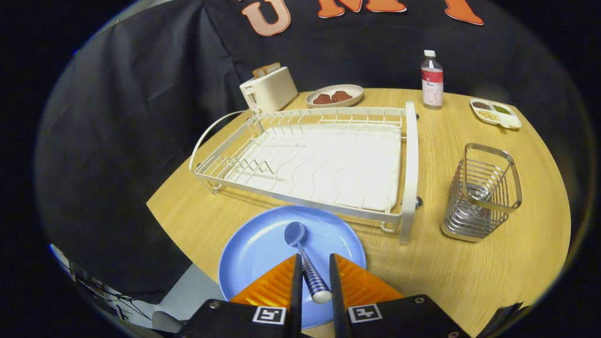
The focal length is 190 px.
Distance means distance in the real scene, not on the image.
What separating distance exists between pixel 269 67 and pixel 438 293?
2.583 ft

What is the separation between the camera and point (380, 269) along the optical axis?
0.18m

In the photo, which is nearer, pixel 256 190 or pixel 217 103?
pixel 256 190

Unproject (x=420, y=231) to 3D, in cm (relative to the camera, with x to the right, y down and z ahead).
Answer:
(14.7, 8.8, 19.2)

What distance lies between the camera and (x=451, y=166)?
251mm

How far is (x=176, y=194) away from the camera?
477 mm

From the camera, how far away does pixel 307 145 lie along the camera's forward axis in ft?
1.35

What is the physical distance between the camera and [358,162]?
32.3cm

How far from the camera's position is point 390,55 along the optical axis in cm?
52.3

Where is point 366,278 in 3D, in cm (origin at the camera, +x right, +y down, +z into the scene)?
(4.0, 7.7, 9.5)

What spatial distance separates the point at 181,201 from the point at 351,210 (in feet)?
1.46

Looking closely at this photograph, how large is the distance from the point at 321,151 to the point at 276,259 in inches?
9.57

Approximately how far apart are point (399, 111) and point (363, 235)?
9.80 inches

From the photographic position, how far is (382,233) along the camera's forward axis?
211 millimetres

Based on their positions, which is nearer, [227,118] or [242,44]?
[242,44]

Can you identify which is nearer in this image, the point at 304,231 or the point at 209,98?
the point at 304,231

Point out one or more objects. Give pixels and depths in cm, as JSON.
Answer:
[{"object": "desk", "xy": [458, 264], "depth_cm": 13.4}, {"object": "blue plate", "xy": [259, 247], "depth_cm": 24.6}, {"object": "emptied dish rack", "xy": [318, 159], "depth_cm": 36.4}]

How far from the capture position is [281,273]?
11.0 centimetres
